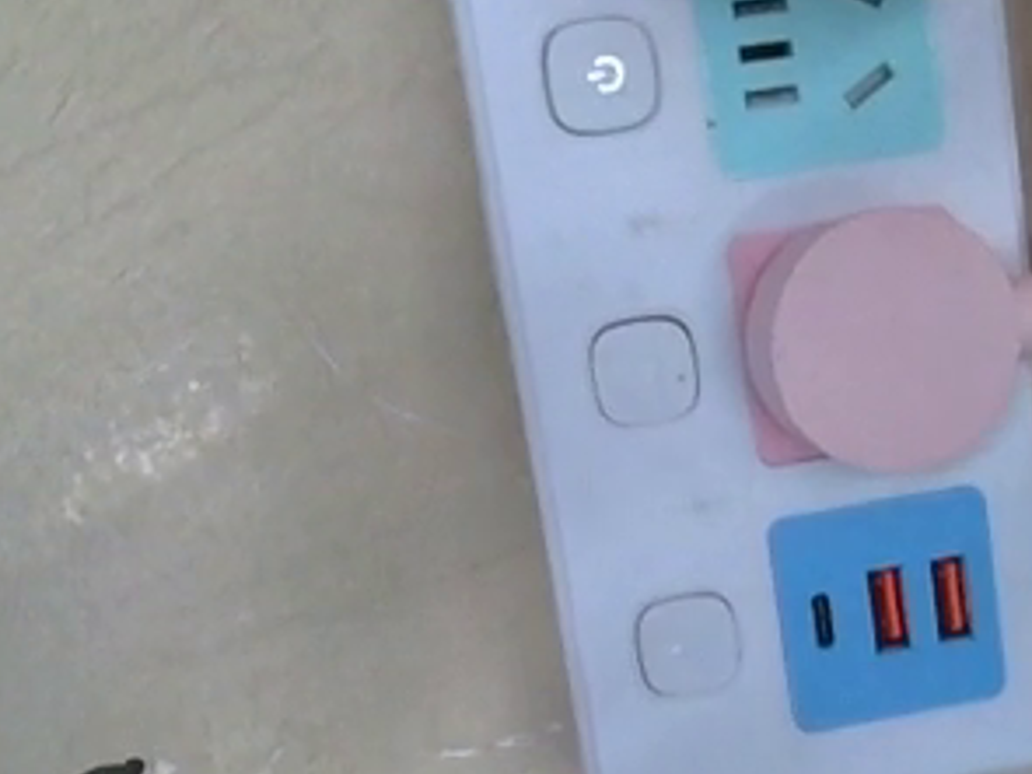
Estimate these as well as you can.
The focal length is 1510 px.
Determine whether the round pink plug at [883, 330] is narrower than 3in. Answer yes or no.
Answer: yes
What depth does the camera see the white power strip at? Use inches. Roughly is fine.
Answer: It's roughly 9in from the lens.
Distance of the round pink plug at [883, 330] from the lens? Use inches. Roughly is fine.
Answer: It's about 8in away.
